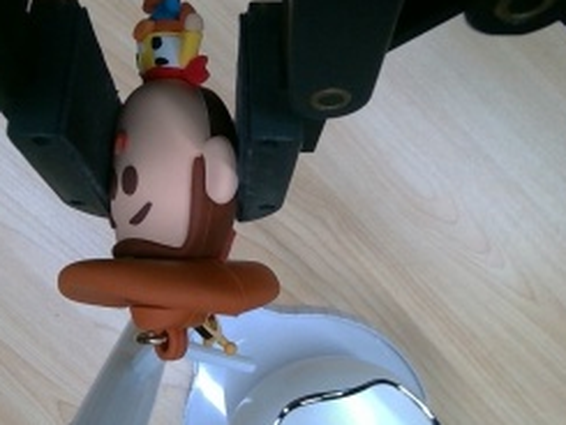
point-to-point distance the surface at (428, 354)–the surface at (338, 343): 68 millimetres.
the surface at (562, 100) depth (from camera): 354 millimetres.
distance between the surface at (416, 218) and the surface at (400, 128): 62 millimetres.
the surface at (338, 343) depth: 345 millimetres.
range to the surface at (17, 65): 70 millimetres.
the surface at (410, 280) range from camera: 359 millimetres.
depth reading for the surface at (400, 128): 346 millimetres.
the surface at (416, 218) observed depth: 354 millimetres.
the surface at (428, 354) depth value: 366 millimetres.
